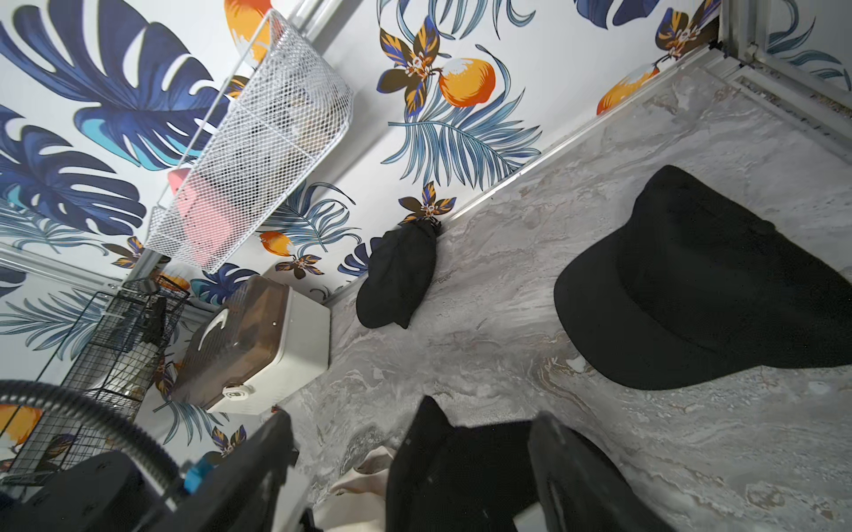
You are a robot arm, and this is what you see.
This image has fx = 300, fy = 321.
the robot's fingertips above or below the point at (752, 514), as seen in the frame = Above.
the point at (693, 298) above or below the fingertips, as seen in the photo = Above.
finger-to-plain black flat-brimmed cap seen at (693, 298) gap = 12.5 inches.
